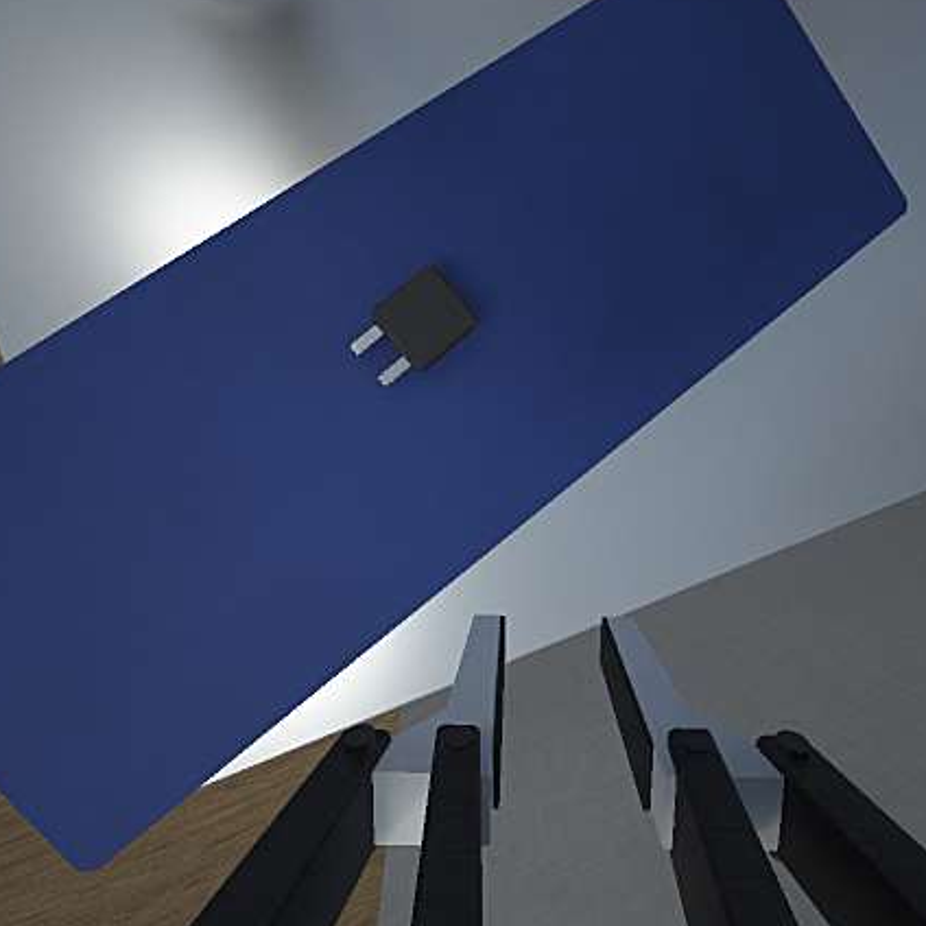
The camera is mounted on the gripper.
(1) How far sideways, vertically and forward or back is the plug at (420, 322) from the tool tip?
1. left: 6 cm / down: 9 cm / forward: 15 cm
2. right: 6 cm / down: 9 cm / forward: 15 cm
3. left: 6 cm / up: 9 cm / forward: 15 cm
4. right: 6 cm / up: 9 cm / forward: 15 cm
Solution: 3
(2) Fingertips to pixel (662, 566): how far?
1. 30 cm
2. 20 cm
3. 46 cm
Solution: 2
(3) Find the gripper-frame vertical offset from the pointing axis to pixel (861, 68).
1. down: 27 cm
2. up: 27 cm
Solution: 2
